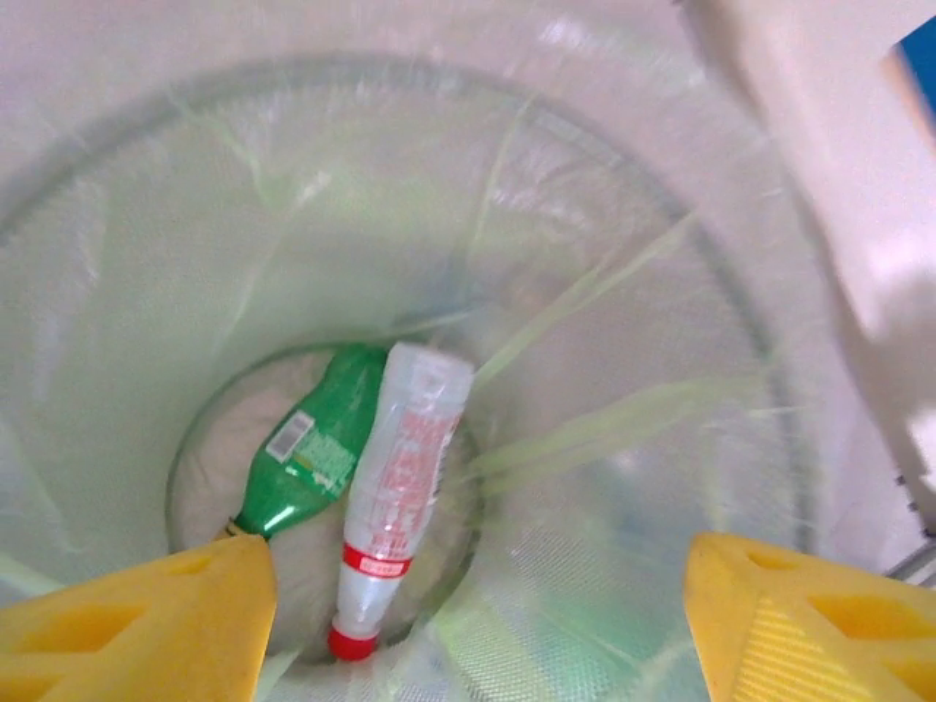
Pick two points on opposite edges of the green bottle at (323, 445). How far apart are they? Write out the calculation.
Actual size ≈ 5.5 cm
Opposite edges: (287, 417), (355, 470)
Size in the image = √((355 - 287)² + (470 - 417)²) = 86 px
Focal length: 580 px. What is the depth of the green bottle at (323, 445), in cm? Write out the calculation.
Depth = focal length · actual size / size in the image = 580 · 5.5 / 86 = 37.1 cm
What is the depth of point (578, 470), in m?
0.311
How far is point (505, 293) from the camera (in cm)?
29.3
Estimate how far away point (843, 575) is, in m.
0.074
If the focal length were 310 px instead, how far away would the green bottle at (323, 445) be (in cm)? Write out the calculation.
Depth = focal length · actual size / size in the image = 310 · 5.5 / 86 = 19.8 cm
